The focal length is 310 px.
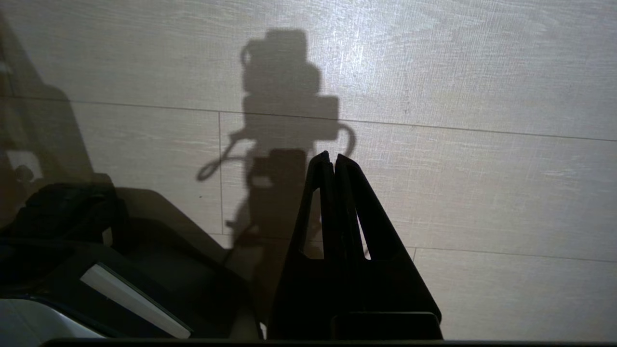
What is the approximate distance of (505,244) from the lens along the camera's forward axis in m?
0.496

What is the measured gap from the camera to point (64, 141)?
1.478ft

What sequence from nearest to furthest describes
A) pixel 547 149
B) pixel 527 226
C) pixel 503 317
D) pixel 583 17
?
pixel 583 17
pixel 547 149
pixel 527 226
pixel 503 317

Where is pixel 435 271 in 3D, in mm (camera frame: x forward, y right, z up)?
(516, 210, -162)

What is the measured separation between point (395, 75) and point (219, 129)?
25.2cm

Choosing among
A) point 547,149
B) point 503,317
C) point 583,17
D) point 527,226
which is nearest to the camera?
point 583,17

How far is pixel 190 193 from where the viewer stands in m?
0.476

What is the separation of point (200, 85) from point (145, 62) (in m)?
0.075

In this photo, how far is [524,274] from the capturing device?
1.702 ft

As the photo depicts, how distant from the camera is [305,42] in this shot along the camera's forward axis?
39.7 centimetres

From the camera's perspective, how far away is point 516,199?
468mm

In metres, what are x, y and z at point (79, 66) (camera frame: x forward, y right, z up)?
(0.413, -0.307, 0.145)

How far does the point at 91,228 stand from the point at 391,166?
411mm

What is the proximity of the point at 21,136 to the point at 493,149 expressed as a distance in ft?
2.230

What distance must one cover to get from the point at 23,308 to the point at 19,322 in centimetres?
1.7

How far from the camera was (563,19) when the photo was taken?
15.01 inches

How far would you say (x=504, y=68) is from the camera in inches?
15.82

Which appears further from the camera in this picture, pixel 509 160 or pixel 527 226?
pixel 527 226

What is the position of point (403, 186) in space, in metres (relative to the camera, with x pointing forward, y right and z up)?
(0.463, 0.140, -0.017)

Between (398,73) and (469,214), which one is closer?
(398,73)

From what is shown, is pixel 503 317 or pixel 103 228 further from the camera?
pixel 503 317

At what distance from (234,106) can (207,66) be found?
2.43 inches

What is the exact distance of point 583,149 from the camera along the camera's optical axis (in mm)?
440
